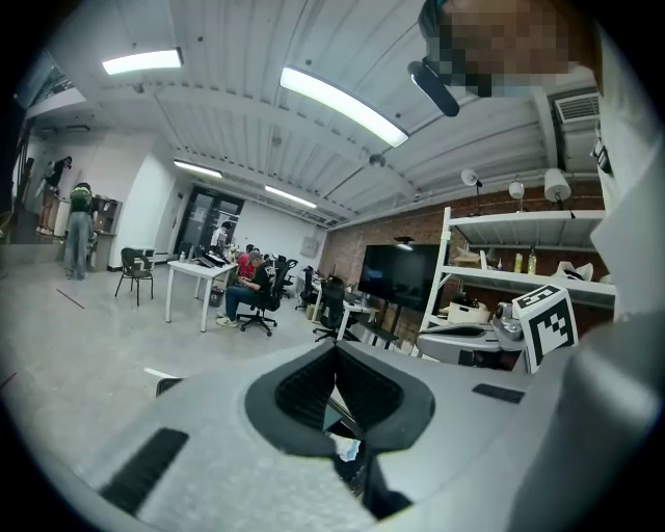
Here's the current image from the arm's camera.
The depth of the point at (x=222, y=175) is 10.7 ft.
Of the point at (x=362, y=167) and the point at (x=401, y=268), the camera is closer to the point at (x=401, y=268).
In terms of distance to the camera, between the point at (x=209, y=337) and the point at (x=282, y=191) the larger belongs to the point at (x=282, y=191).
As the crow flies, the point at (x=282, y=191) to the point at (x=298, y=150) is 3.7 ft.
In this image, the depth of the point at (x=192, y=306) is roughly 6.6 ft.
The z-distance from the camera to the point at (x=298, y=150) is 7.3 ft.
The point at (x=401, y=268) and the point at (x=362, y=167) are 5.9 ft apart.
